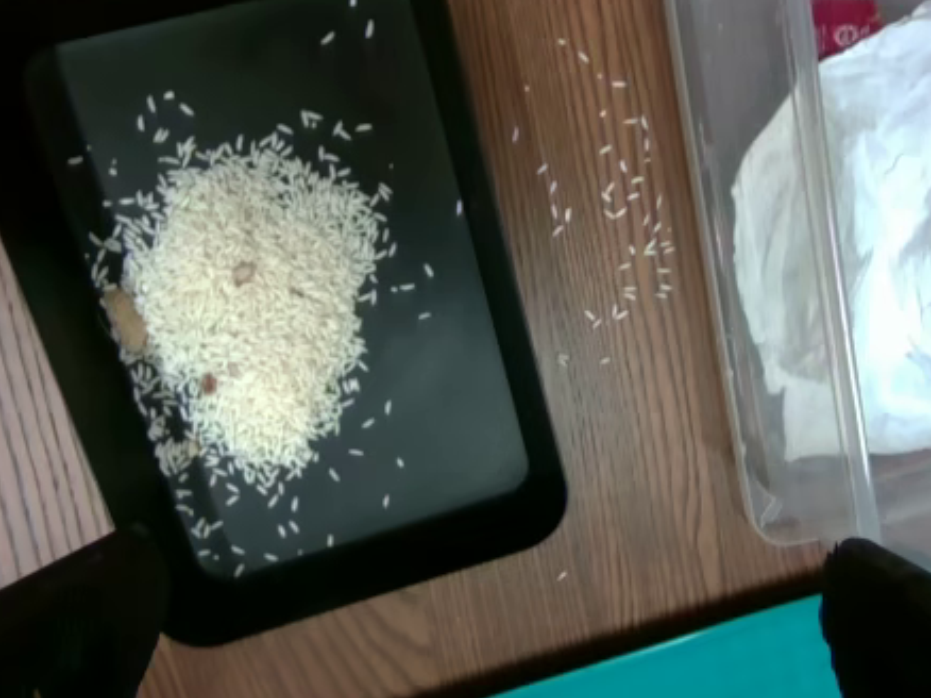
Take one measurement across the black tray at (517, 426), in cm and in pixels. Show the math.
True span ≈ 20.8 cm
Opposite edges: (38, 334), (499, 221)
Span in the image = √((499 − 38)² + (334 − 221)²) = 475 px
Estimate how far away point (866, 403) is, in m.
0.35
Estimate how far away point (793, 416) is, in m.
0.35
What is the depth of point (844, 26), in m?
0.29
